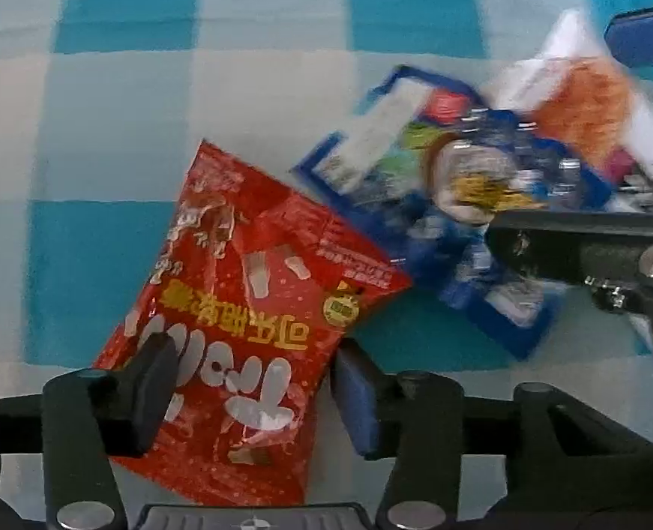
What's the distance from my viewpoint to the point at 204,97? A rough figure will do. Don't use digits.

Seven inches.

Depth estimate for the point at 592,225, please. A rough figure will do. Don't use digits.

Four inches.

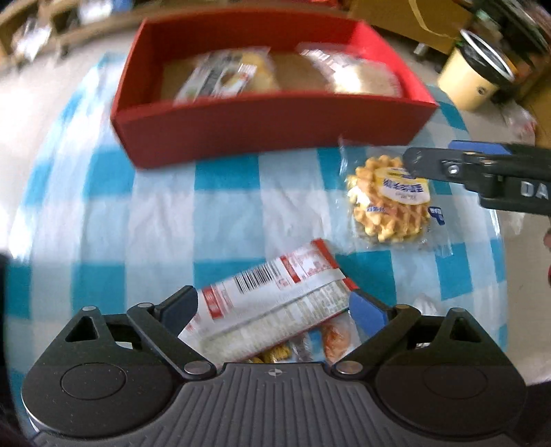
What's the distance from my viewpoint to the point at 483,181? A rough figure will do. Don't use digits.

Three inches.

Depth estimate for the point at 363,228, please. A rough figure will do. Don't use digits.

Eight inches.

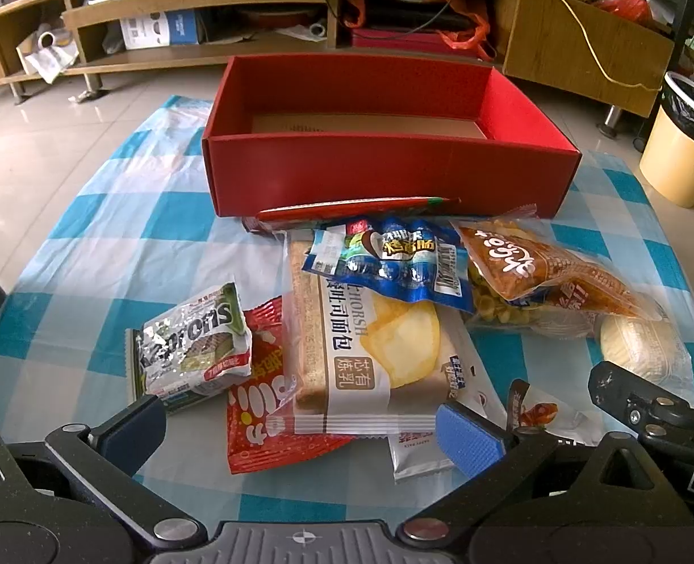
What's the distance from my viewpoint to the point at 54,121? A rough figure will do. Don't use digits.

Thirty-seven inches.

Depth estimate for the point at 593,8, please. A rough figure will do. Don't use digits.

Twenty-seven inches.

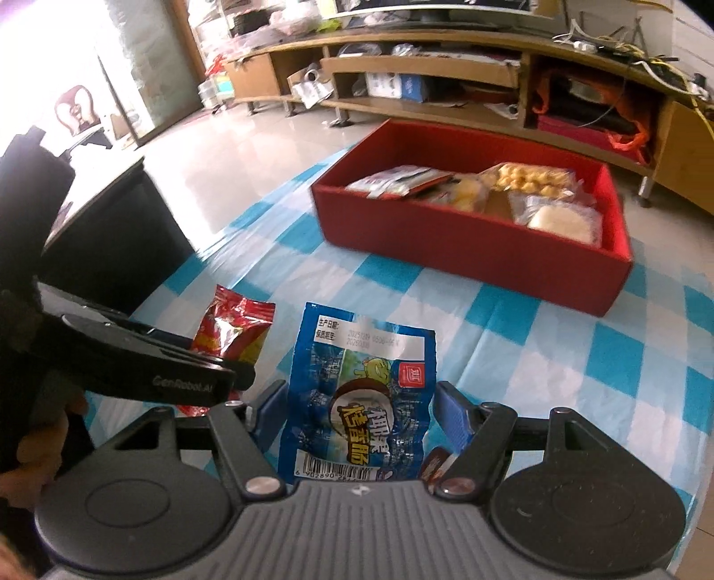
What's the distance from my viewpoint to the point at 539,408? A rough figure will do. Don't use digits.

Eight inches.

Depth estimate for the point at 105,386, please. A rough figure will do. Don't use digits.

Four inches.

